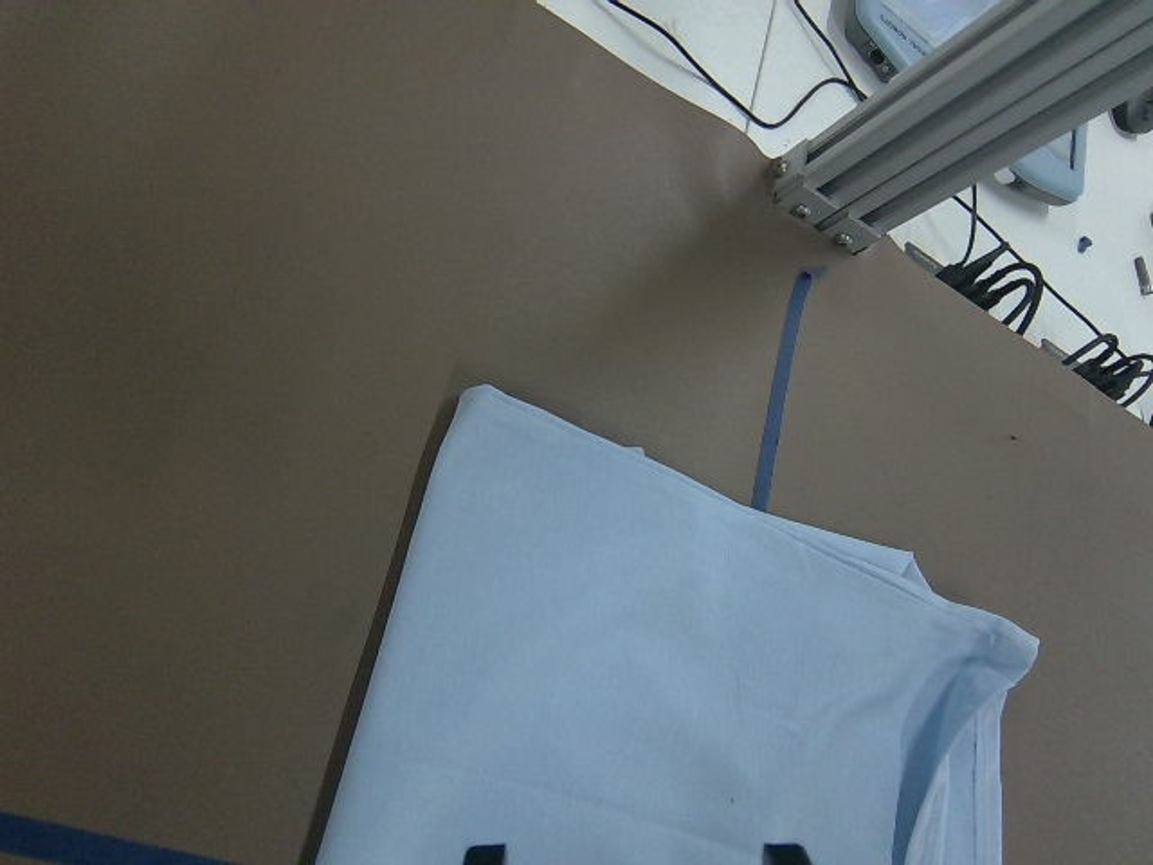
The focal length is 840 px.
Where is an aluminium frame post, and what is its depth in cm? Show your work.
Location: (955, 109)
Endpoints: (935, 52), (1001, 168)
Size in pixels = √((1001 - 935)² + (168 - 52)²) = 133 px
Physical size ≈ 6.5 cm
Distance from the camera = focal length × physical size / size in pixels = 840 × 6.5 / 133 = 41.1 cm
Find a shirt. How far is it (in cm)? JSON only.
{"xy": [685, 685], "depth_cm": 36.8}
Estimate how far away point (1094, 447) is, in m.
0.58
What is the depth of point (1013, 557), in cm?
50.5
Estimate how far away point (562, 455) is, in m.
0.37
